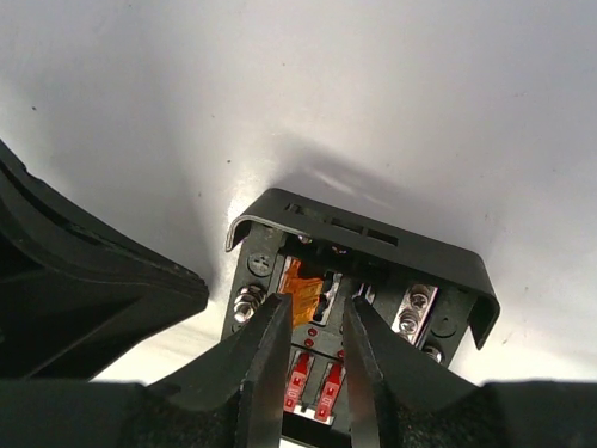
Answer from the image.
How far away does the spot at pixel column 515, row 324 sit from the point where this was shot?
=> 17.6 cm
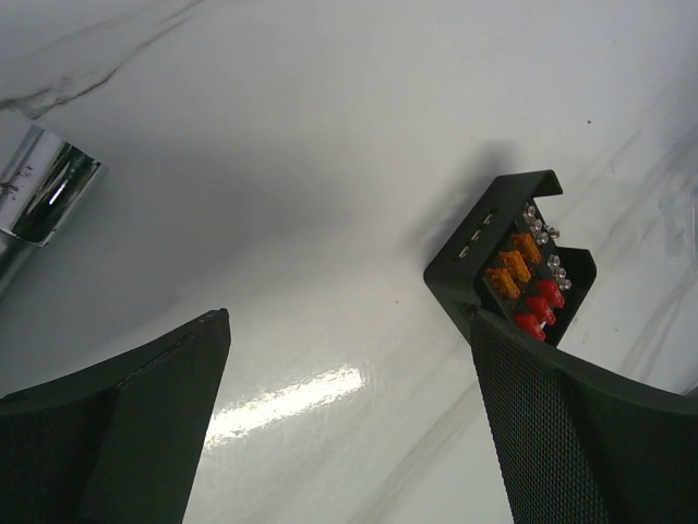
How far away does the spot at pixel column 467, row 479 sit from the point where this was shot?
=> 26.1 cm
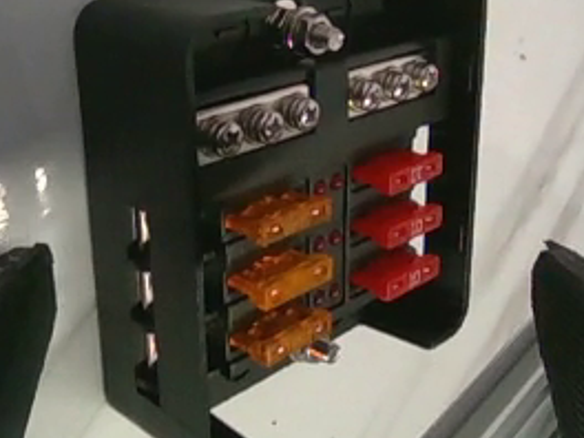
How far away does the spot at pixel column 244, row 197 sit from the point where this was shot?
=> 15.3 cm
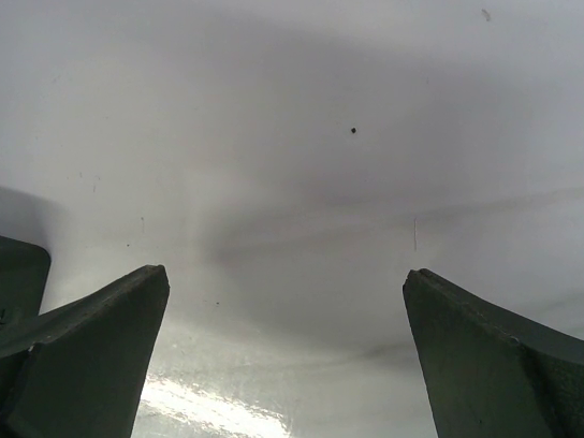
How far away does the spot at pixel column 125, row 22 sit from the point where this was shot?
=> 17.7 cm
